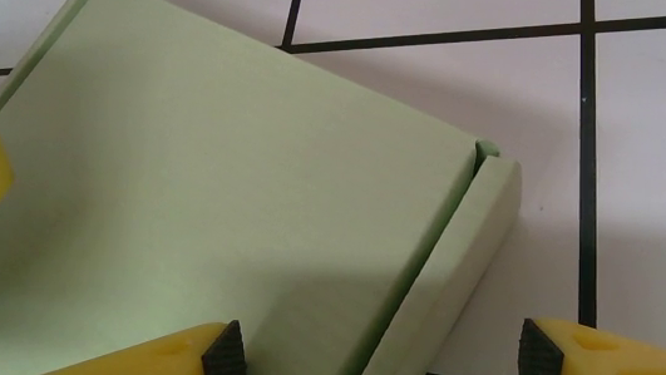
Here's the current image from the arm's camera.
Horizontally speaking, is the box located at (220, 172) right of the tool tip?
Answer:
nope
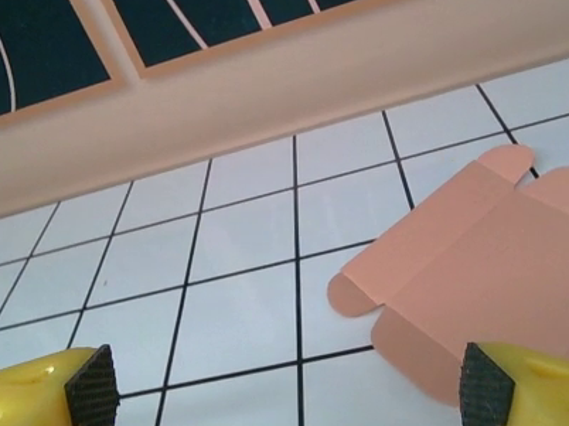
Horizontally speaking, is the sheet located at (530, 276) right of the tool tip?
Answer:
yep
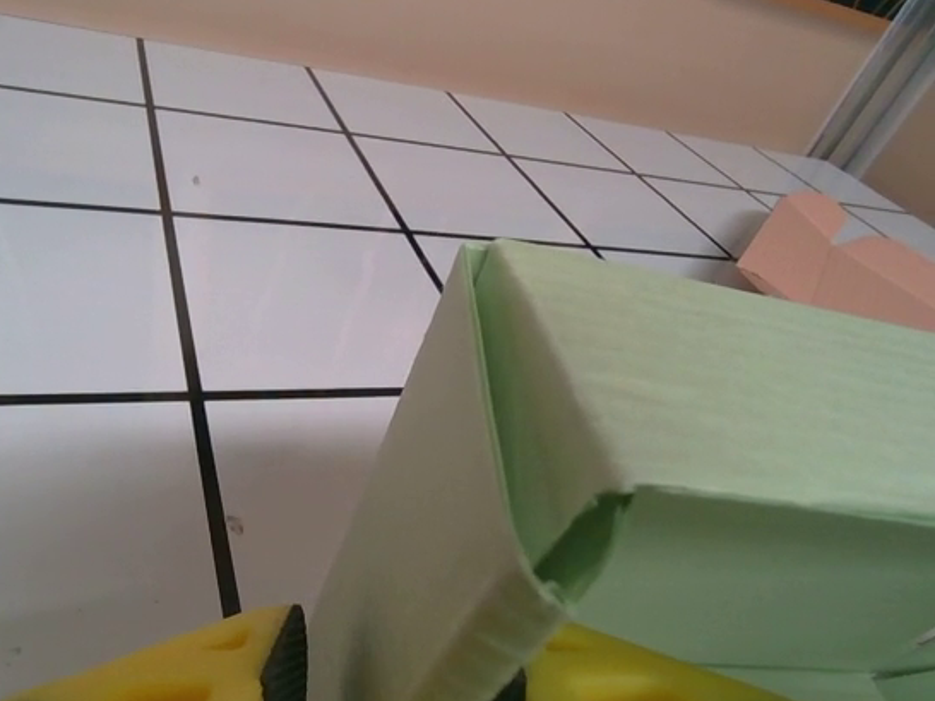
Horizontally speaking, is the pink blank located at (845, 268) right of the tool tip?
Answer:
yep
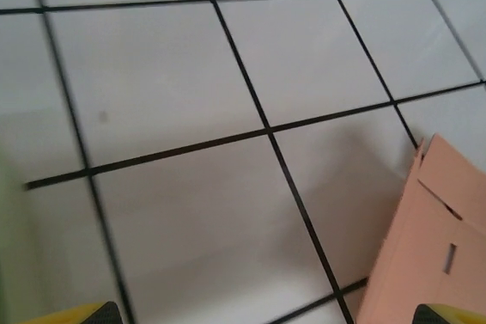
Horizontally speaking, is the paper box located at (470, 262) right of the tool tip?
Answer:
yep
